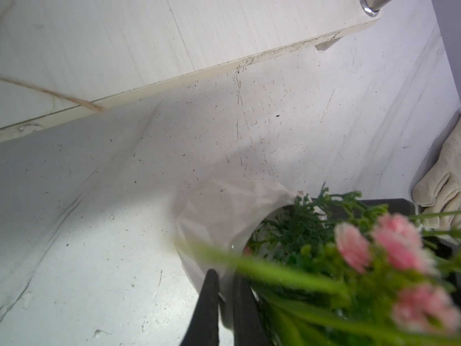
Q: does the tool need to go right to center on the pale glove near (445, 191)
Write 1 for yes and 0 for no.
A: 1
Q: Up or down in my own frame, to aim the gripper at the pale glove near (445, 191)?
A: down
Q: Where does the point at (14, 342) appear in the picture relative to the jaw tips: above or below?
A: below
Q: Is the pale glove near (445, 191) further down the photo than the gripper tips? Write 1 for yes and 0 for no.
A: 0
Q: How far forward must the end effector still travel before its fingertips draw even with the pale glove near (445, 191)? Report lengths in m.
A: 0.21 meters
